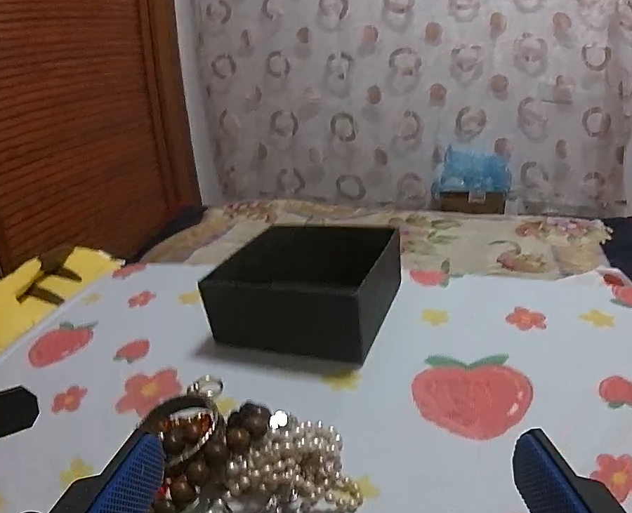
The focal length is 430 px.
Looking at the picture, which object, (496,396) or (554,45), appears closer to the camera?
(496,396)

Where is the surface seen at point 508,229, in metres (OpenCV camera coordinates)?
(0.595, -0.096, 1.257)

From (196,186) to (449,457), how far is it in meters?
2.445

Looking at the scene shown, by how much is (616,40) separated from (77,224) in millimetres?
2315

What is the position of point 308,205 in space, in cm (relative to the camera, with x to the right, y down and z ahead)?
(-2.7, -18.7, 156.7)

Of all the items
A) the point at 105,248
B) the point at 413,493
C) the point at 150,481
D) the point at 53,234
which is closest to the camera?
the point at 150,481

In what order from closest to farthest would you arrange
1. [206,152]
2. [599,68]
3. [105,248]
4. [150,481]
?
[150,481] < [105,248] < [599,68] < [206,152]

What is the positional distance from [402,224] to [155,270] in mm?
985

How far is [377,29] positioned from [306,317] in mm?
2025

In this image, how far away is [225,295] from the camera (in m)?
0.317

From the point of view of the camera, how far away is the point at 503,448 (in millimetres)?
206

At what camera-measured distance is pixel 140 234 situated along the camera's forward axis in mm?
1303

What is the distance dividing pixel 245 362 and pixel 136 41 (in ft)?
4.313

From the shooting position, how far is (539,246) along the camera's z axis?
1.143m

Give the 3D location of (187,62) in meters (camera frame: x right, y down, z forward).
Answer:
(-0.731, -1.122, 2.222)

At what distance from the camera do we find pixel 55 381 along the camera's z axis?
0.320 m

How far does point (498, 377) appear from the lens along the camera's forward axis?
0.860 ft

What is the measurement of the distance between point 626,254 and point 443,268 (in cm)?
56.8

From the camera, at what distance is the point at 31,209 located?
0.896m

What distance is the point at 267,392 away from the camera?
28.1 centimetres

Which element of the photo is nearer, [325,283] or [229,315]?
[229,315]

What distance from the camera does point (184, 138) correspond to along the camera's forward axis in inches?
90.66

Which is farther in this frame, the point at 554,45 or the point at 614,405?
the point at 554,45
